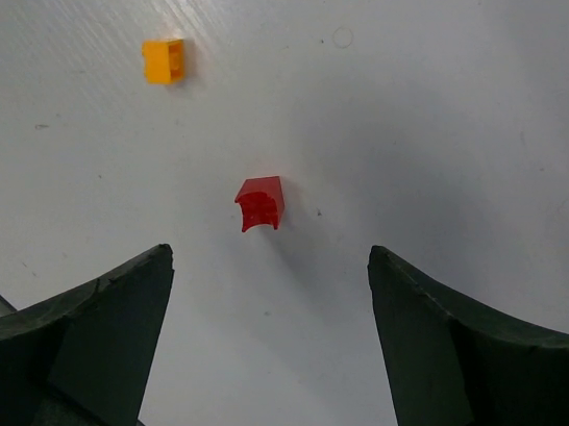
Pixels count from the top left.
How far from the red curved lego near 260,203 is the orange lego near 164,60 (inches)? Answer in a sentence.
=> As the crow flies, the orange lego near 164,60 to the red curved lego near 260,203 is 2.7 inches.
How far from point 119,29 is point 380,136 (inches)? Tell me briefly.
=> As the crow flies, point 380,136 to point 119,29 is 4.6 inches.
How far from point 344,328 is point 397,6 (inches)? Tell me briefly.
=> As the crow flies, point 397,6 to point 344,328 is 6.2 inches.
